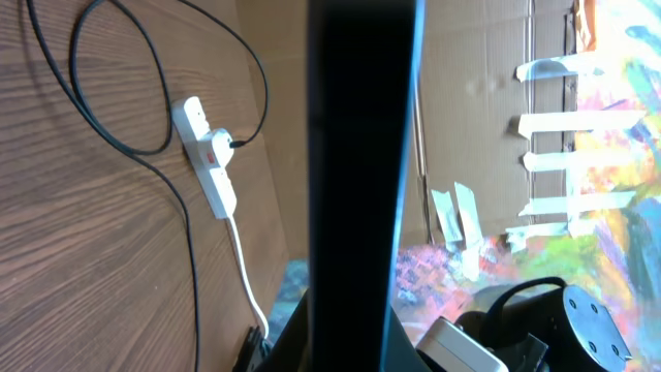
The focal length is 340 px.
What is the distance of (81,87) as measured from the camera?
32.5 cm

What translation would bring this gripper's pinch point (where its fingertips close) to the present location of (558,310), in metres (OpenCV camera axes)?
(0.156, 0.051, 0.132)

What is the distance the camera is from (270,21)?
2.917 feet

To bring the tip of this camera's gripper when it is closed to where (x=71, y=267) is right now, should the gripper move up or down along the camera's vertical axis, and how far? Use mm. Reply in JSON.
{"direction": "down", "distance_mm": 36}

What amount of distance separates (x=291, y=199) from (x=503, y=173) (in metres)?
0.63

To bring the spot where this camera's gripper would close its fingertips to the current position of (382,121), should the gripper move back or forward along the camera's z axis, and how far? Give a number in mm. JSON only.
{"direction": "back", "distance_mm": 51}

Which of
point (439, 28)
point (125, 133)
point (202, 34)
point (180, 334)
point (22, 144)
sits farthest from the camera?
point (439, 28)

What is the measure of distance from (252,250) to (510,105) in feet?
2.56

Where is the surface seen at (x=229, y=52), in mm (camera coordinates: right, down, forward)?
(-235, -309, 770)

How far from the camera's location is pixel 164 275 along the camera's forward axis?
1.355 ft

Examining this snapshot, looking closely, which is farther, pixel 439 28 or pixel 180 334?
pixel 439 28

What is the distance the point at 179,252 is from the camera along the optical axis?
0.45 meters

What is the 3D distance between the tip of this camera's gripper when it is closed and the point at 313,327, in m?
0.04

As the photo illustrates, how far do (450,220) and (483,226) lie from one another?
0.345ft

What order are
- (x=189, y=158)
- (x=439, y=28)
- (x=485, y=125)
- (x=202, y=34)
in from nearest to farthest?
(x=189, y=158) < (x=202, y=34) < (x=439, y=28) < (x=485, y=125)

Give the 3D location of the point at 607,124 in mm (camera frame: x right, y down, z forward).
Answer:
(769, -172, 923)

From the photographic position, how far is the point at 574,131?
93.3 centimetres

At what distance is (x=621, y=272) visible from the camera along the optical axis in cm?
105.6

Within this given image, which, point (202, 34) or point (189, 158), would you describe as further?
point (202, 34)

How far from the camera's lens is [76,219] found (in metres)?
0.30

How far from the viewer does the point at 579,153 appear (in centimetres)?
95.2

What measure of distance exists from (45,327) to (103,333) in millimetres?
59

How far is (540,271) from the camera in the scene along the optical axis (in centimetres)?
106.6

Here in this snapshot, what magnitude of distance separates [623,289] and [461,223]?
1.931 feet

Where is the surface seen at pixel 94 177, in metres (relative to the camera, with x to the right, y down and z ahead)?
(-0.232, -0.009, 0.326)

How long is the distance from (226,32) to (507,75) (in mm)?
729

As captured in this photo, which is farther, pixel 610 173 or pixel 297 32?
pixel 610 173
